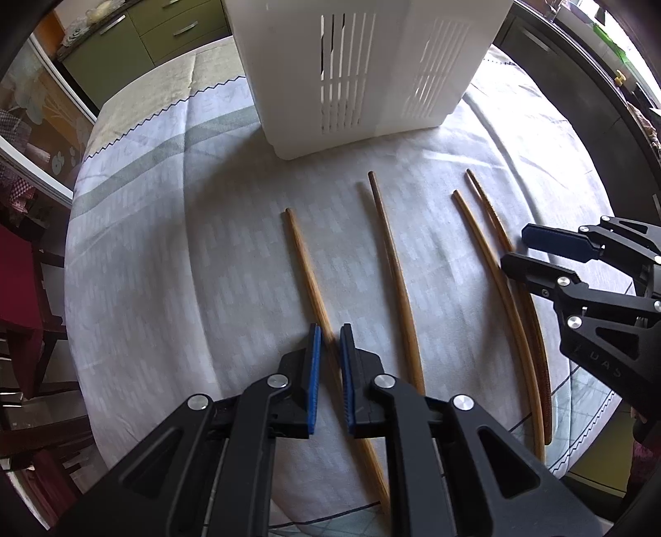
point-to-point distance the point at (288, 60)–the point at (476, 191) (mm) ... 143
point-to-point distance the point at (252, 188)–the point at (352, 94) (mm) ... 81
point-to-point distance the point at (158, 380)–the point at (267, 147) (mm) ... 166
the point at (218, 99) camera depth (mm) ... 166
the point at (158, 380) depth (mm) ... 120
